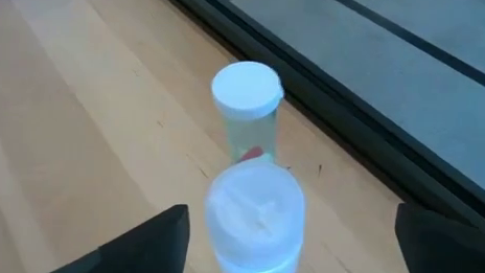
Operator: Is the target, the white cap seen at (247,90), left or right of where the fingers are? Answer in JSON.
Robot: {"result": "left"}
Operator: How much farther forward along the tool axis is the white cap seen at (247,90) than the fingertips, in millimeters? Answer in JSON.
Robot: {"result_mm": 34}
